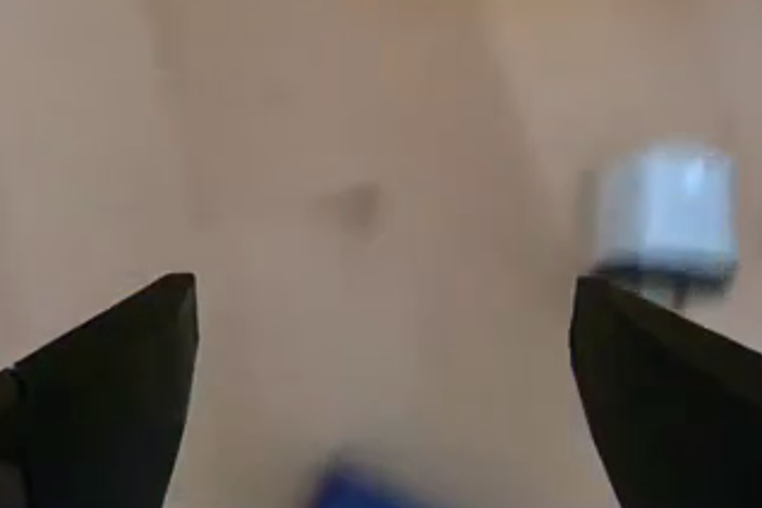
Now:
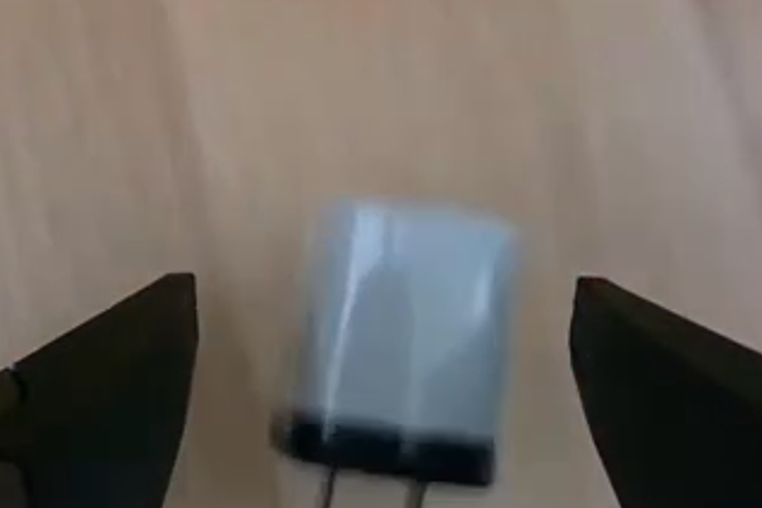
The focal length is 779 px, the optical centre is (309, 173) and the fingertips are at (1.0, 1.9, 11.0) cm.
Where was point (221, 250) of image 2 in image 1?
[546, 180]
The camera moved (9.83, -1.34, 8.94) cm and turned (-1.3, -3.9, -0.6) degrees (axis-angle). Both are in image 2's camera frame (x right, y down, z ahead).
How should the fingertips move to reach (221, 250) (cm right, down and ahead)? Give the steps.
In image 1: (546, 180)
Lens distortion: small
Without the rotation = (546, 180) rotated by (1.3, 3.9, 0.6) degrees = (605, 165)
Shift in x = 605 − 221 = 384 px
Pixels from centre = 605 − 309 = 296 px
Depth = (focal length × move right − pixels from centre × move ahead) / shift = (779 × 9.83 − 296 × 8.94) / 384 = (7657.57 − 2646.24) / 384 = 5011.33 / 384 = 13.1 cm
Right of the camera = (x − centre x) × depth / focal length = (221 − 309) × 13.1 / 779 = -1.5 cm
Down from the camera = (y − centre y) × depth / focal length = (250 − 173) × 13.1 / 779 = 1.3 cm
From the fingertips = (right, down, depth) − fingertips = (-1.5, 1.3, 13.1) − (1.0, 1.9, 11.0) = (-2.5, -0.6, 2.1) cm
Is that point where the fingertips would close? no
